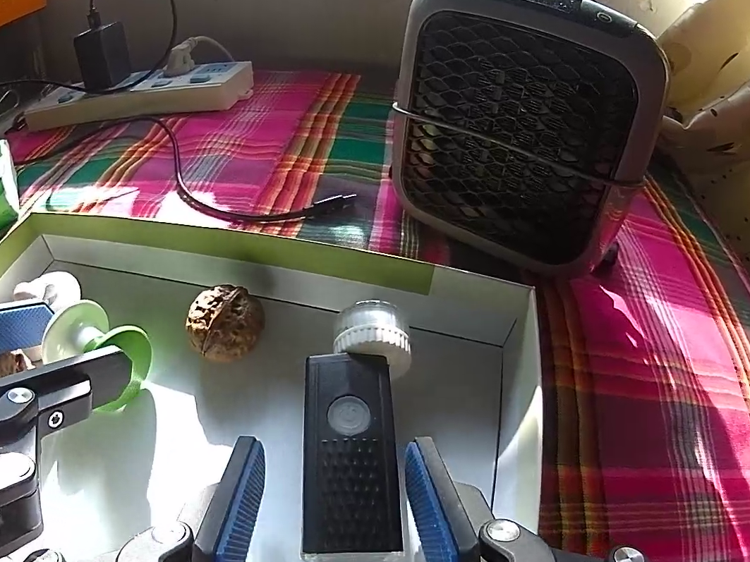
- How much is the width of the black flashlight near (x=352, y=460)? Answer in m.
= 0.026
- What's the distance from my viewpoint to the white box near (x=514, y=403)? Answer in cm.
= 13.5
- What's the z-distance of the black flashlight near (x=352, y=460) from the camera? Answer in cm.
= 11.7
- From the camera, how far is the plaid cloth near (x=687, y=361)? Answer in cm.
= 16.4
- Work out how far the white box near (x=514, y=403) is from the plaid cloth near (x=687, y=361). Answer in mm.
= 123
